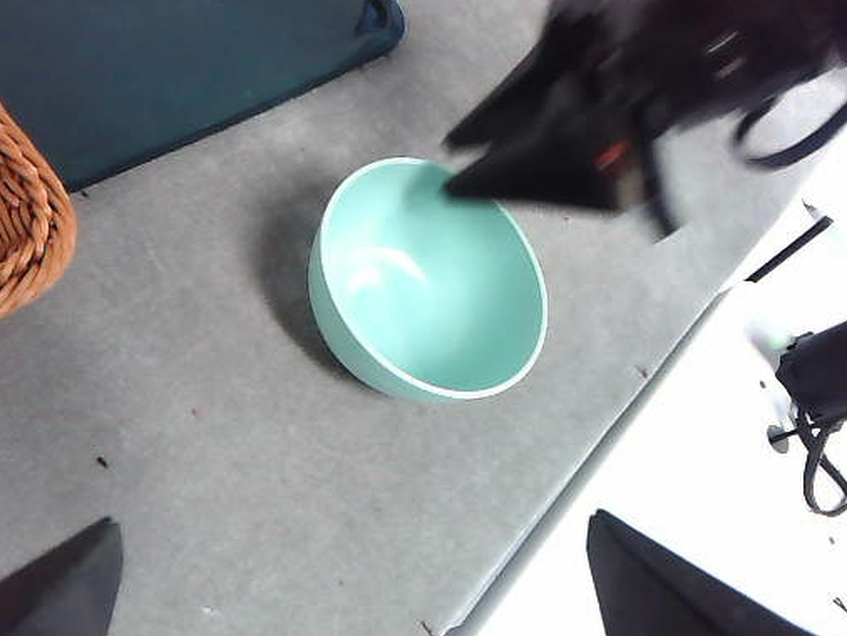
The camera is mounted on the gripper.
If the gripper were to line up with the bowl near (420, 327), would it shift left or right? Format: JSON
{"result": "right"}
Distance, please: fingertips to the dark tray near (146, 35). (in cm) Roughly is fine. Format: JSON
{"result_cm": 34}
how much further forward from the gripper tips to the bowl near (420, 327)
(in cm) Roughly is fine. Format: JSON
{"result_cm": 27}
